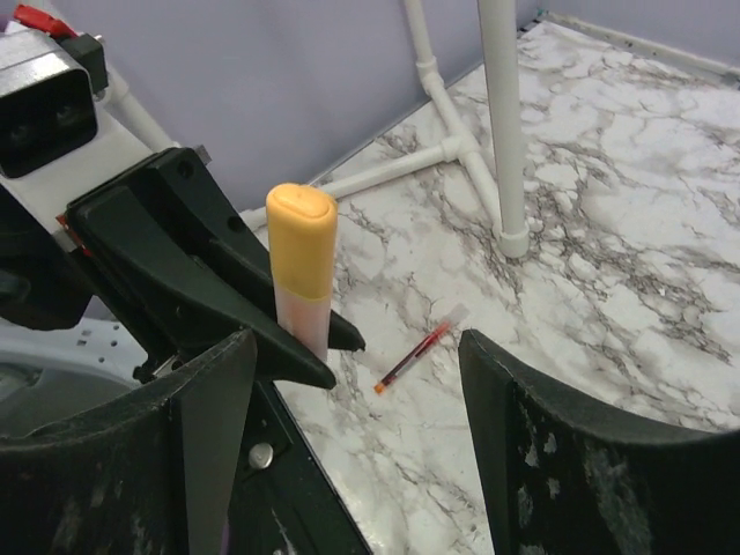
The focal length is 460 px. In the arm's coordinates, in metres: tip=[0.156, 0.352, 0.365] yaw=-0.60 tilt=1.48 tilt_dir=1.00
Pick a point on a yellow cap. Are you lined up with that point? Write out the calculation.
Yellow cap: pixel (302, 213)
Where the gripper would land if lowered vertically: (469, 505)
Error right in the picture: about -0.005 m
Error up in the picture: about 0.023 m
Picture right, in the arm's axes = (cos(yaw), sin(yaw)) = (cos(-0.60), sin(-0.60)) = (0.825, -0.565)
Picture up, in the arm's axes = (-sin(yaw), cos(yaw)) = (0.565, 0.825)
Move = error right * picture right + error up * picture up = -0.005 * (0.825, -0.565) + 0.023 * (0.565, 0.825) = (0.009, 0.022) m
Target = tip + move = (0.156, 0.352) + (0.009, 0.022) = (0.165, 0.374) m
Length of the move = sqrt(0.009^2 + 0.022^2) = 0.024 m
Lined up (within 0.02 m)? 0.024 >= 0.02, so no
